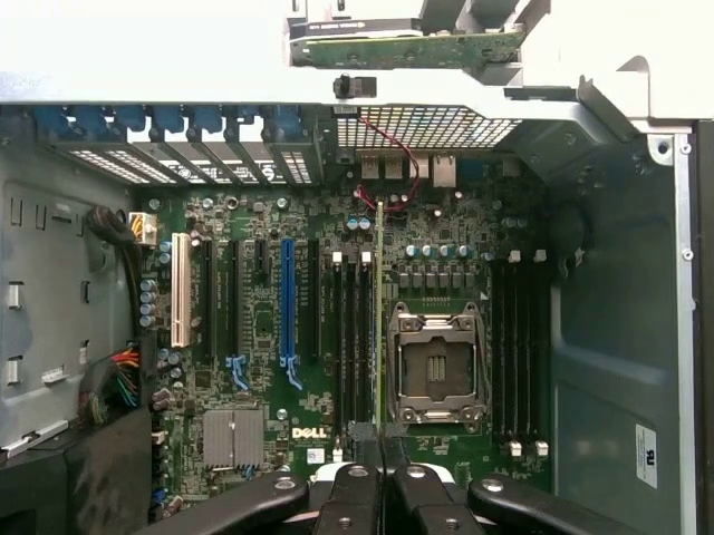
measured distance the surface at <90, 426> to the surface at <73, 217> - 12.9 cm
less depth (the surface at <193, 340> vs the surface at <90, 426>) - The surface at <90, 426>
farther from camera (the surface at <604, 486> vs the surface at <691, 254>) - The surface at <604, 486>
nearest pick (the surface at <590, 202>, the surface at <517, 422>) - The surface at <590, 202>
